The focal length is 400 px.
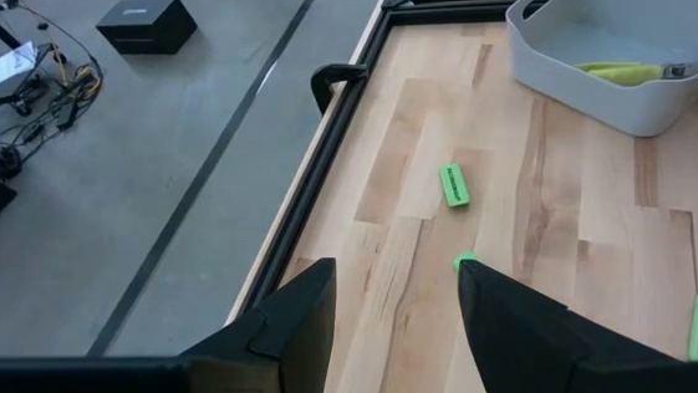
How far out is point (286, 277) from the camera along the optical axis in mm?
422

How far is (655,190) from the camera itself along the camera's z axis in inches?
14.16

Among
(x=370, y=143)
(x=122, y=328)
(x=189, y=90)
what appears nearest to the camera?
(x=370, y=143)

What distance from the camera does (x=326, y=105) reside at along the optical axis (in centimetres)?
56.5

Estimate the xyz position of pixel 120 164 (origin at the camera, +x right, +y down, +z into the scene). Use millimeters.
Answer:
(-1156, -159, 2059)

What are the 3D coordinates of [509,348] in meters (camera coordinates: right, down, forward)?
(0.031, 0.029, 0.075)

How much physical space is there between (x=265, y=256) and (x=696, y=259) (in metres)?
0.39

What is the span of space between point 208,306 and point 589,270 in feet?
4.53

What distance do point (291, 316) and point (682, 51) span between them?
0.54 meters

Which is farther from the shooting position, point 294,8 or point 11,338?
point 294,8

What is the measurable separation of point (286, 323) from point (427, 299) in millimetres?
317

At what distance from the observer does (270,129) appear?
189.9cm

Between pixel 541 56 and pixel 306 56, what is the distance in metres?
1.87

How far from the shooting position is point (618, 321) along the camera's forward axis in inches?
12.21

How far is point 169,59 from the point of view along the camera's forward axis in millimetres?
2506

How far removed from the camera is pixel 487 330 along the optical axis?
8.6cm

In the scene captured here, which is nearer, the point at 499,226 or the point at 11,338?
the point at 499,226

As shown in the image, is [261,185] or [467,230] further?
[261,185]

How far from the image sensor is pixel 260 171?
1771mm

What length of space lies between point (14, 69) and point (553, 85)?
10.505 ft

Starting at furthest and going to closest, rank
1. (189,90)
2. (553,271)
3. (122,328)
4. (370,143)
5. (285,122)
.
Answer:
(189,90) > (285,122) > (122,328) > (370,143) > (553,271)

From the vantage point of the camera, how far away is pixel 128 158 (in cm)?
206.6

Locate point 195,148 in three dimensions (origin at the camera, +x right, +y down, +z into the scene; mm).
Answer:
(-739, -230, 1969)
